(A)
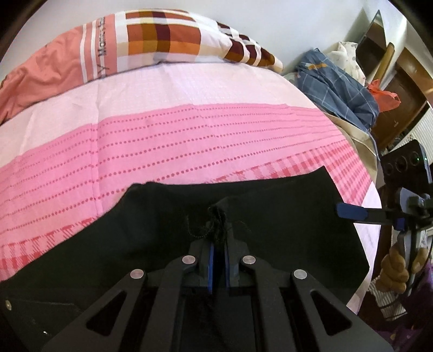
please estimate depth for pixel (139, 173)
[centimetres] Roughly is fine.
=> 16 centimetres.
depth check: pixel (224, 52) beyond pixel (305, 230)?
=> Yes.
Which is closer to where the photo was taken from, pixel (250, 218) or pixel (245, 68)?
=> Pixel (250, 218).
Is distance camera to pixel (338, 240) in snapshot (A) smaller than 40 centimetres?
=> Yes.
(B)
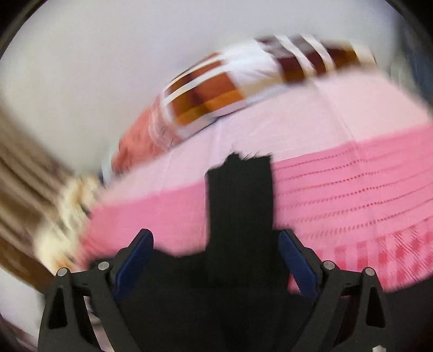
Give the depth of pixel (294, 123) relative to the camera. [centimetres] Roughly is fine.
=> 28 centimetres.
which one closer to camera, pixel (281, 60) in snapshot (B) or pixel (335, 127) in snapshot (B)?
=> Pixel (335, 127) in snapshot (B).
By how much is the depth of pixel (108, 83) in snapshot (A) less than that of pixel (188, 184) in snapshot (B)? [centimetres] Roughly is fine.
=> 15 centimetres.
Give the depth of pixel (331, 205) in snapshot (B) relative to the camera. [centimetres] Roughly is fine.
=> 17 centimetres.
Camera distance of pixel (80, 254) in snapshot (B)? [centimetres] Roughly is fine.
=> 53 centimetres.
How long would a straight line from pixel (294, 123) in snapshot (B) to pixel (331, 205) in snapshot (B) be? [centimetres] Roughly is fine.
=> 18 centimetres.
